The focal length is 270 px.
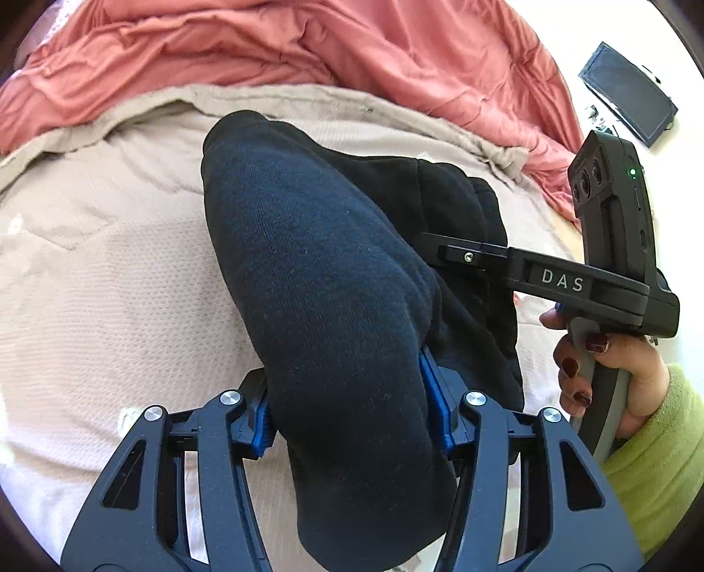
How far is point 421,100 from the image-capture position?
373mm

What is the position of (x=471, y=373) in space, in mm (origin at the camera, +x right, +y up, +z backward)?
(62, -48, -124)

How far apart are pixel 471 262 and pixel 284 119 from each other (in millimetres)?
302

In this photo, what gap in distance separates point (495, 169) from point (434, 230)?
0.434m

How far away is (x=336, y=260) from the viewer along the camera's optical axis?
9.4 centimetres

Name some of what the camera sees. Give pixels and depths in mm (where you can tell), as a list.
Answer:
- dark navy sock (326, 282): 89 mm
- beige waffle blanket (110, 273)
- lime green sleeve (660, 462)

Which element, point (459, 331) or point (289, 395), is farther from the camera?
point (459, 331)

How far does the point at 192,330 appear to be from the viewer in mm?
165

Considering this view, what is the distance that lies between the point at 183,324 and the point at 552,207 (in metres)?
0.765

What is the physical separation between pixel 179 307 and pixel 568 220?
2.785ft

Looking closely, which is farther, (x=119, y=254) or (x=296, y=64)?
(x=296, y=64)

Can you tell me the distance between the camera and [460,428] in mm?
69

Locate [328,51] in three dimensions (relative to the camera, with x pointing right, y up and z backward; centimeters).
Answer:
(-3.6, 36.6, -31.7)

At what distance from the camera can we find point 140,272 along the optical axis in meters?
0.166

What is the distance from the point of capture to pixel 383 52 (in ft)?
1.051

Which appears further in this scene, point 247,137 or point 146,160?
point 146,160

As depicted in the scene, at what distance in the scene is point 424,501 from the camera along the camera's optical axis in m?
0.076

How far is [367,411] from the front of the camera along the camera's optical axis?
0.079m
